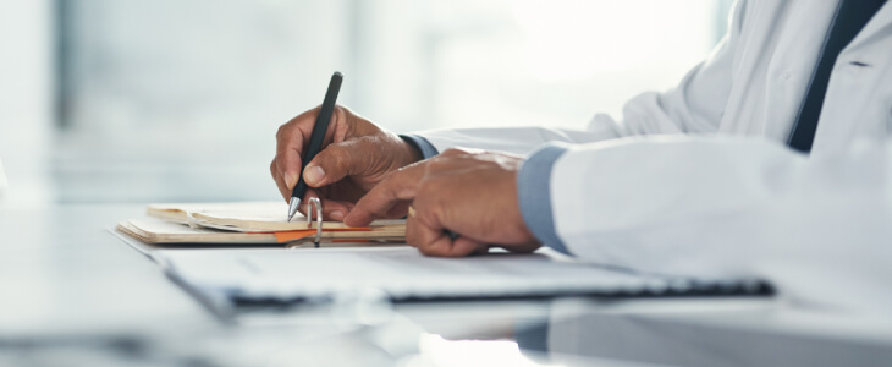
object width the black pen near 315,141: 1.0 centimeters
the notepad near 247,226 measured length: 18.4 centimeters
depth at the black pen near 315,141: 84.4 centimeters
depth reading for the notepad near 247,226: 69.1 centimeters
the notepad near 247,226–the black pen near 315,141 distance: 16.6 centimeters
